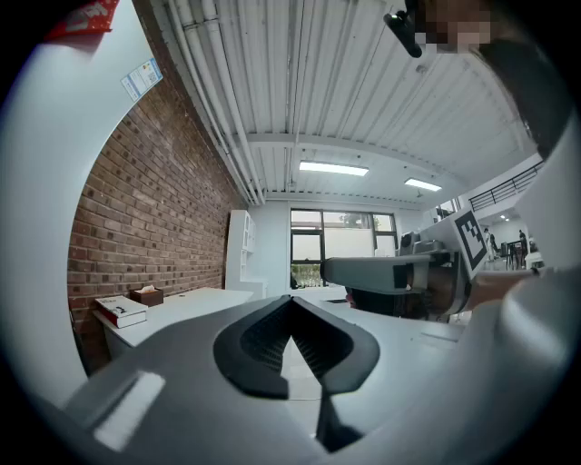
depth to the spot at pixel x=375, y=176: 2.8 m
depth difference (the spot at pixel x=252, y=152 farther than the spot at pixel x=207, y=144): 0.8 m
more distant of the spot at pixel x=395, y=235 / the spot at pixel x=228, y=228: The spot at pixel x=395, y=235
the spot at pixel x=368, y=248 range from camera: 3.9 m
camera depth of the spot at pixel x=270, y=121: 1.6 m
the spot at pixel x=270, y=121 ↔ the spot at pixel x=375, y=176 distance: 2.6 m
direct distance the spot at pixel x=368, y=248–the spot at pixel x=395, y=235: 1.2 m
